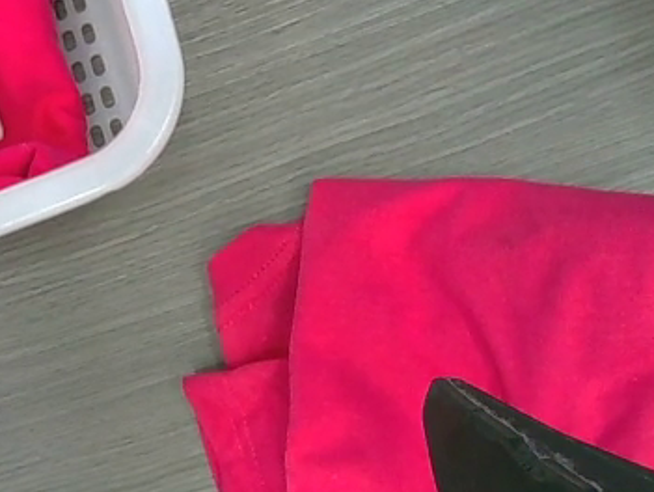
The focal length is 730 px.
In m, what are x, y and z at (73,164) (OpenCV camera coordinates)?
(-0.079, -0.026, 0.224)

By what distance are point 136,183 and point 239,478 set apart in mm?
139

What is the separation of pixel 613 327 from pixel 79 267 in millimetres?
221

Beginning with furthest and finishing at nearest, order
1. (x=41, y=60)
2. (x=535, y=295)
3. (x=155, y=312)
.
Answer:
1. (x=155, y=312)
2. (x=41, y=60)
3. (x=535, y=295)

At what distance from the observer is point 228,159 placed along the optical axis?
32.9 centimetres

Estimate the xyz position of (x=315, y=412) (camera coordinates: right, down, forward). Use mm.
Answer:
(-5, 64, 280)

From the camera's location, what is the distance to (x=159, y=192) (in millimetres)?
328

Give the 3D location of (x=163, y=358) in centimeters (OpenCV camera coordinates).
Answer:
(-7.4, 5.1, 32.1)

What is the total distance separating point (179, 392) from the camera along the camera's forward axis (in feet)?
1.046

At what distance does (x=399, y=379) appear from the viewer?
0.941ft

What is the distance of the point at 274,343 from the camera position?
304 millimetres

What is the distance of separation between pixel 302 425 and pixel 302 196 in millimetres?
102

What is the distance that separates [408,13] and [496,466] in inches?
10.08

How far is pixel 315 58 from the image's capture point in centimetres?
33.2

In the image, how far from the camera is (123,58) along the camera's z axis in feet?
1.077

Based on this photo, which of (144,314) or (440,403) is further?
(144,314)

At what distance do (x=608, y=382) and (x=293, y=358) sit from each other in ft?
0.371

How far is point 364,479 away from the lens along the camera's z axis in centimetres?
27.4

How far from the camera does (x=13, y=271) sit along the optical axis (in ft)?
1.072

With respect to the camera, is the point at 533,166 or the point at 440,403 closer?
the point at 440,403

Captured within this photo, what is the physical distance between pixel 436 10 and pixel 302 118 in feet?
0.242

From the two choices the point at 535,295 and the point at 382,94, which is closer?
the point at 535,295

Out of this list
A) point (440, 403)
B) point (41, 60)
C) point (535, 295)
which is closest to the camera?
point (440, 403)
